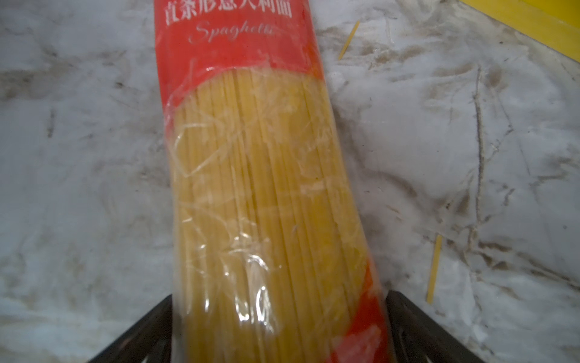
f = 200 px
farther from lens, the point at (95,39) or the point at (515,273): the point at (95,39)
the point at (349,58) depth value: 13 cm
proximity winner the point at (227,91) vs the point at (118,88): the point at (227,91)
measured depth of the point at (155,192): 11 cm
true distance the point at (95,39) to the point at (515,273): 27 cm
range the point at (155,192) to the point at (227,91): 7 cm
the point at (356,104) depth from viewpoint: 12 cm
